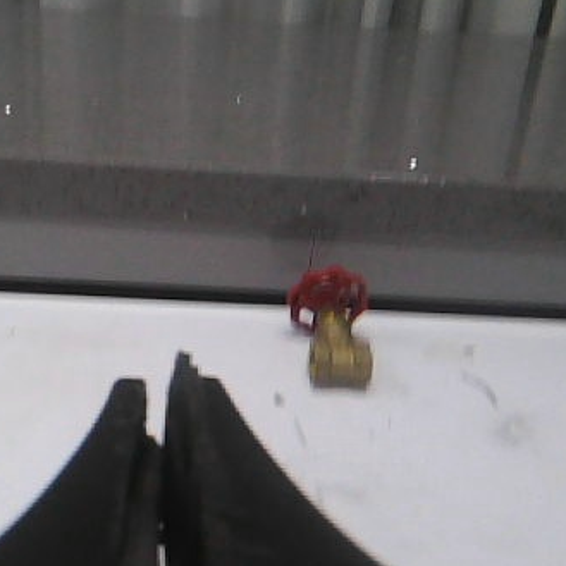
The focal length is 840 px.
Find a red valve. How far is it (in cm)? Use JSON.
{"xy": [332, 288], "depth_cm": 52.8}
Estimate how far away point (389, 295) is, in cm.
59.1
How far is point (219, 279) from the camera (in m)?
0.587
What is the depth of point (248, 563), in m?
0.073
